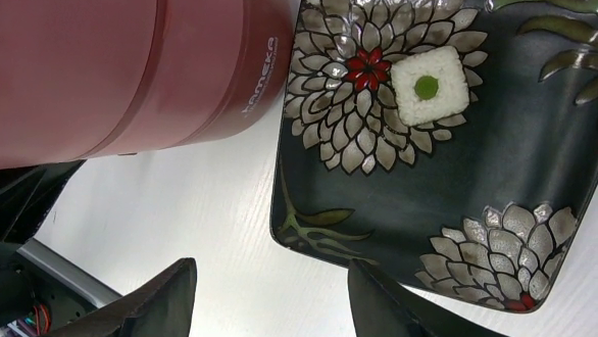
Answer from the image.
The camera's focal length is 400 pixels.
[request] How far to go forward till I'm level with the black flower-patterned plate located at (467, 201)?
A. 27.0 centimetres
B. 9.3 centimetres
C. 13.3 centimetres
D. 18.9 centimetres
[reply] B. 9.3 centimetres
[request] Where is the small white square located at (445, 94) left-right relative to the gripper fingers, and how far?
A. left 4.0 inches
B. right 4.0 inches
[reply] B. right 4.0 inches
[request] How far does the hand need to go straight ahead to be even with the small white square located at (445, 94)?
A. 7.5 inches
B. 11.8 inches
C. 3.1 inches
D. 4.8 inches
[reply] D. 4.8 inches
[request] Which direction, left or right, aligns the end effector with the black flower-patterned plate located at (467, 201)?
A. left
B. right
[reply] B. right
